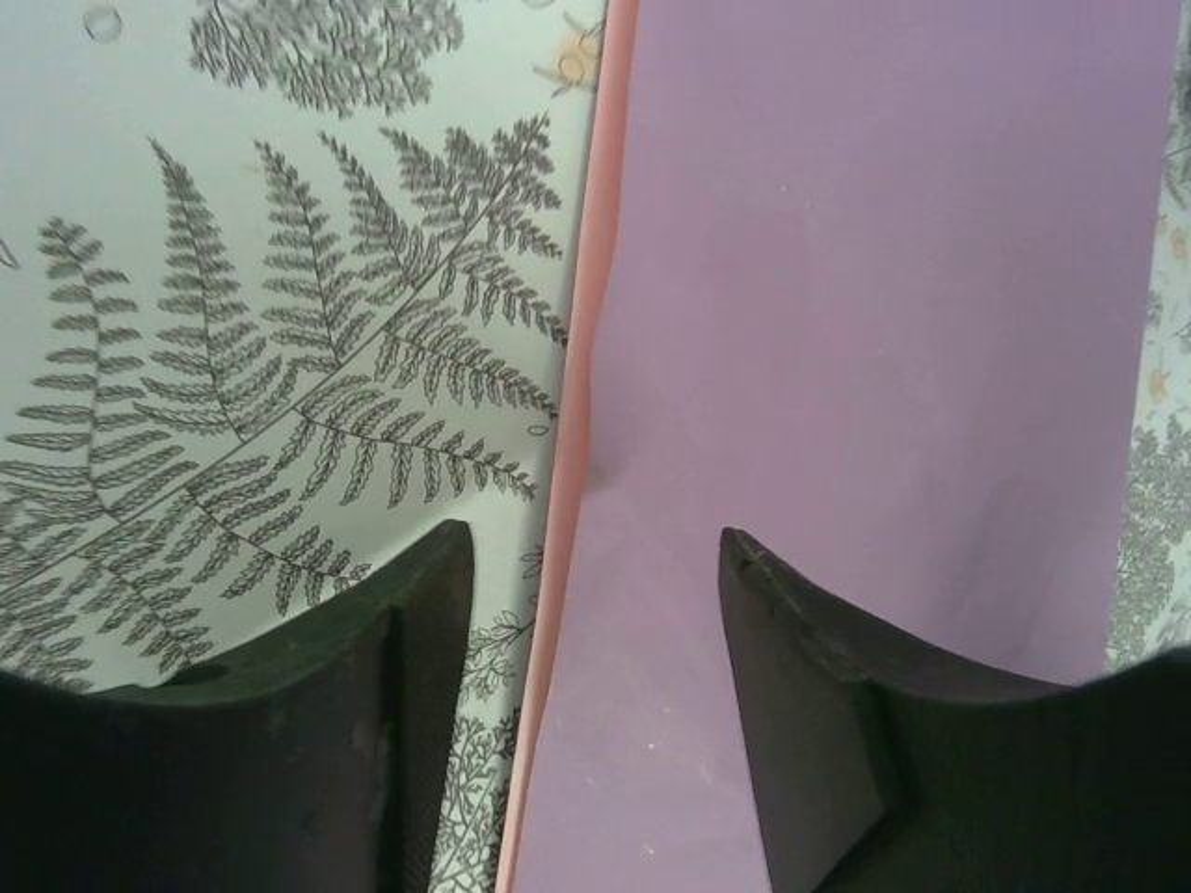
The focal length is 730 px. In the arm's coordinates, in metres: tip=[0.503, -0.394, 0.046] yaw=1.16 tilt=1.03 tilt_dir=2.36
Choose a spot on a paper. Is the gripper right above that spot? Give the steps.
Paper: pixel (869, 339)
Spot straight below the gripper: (540, 533)
Error right in the picture ≈ 0.110 m
Error up in the picture ≈ 0.056 m
Picture right, in the arm's axes = (cos(yaw), sin(yaw)) = (cos(1.16), sin(1.16)) = (0.399, 0.917)
Picture up, in the arm's axes = (-sin(yaw), cos(yaw)) = (-0.917, 0.399)
Move = error right × picture right + error up × picture up = 0.110 × (0.399, 0.917) + 0.056 × (-0.917, 0.399) = (-0.007, 0.123) m
New position = tip + move = (0.503, -0.394) + (-0.007, 0.123) = (0.496, -0.271) m
Distance to move = √((-0.007)² + 0.123²) = 0.123 m
Lined up (within 0.02 m)? 0.123 ≥ 0.02, so no
